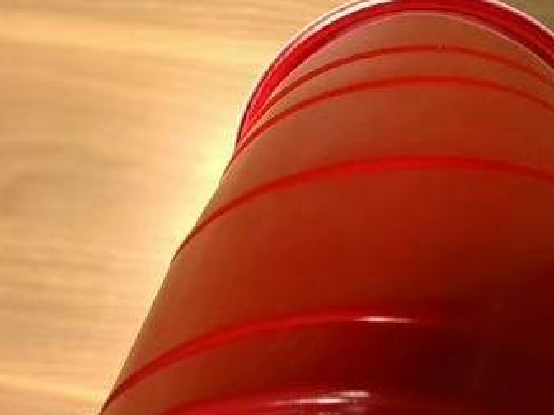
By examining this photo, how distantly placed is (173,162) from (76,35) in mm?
65

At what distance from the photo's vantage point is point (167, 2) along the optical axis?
26.7cm

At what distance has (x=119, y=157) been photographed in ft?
0.936

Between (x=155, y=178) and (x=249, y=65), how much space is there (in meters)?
0.064

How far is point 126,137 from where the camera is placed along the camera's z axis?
283 millimetres

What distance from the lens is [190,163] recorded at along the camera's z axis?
28.0cm

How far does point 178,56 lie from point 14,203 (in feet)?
0.330

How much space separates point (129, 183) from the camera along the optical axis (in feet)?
0.942

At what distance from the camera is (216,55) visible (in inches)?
10.52

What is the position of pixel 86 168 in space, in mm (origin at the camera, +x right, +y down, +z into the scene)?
(-81, -17, 289)

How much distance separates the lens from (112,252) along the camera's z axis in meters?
0.296

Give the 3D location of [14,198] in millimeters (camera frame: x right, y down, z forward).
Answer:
(-115, -4, 299)

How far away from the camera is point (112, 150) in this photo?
285 mm

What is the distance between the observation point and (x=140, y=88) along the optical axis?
277 mm

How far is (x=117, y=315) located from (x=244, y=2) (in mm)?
149

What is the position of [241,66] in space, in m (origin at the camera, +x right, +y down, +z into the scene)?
(-0.014, -0.058, 0.266)
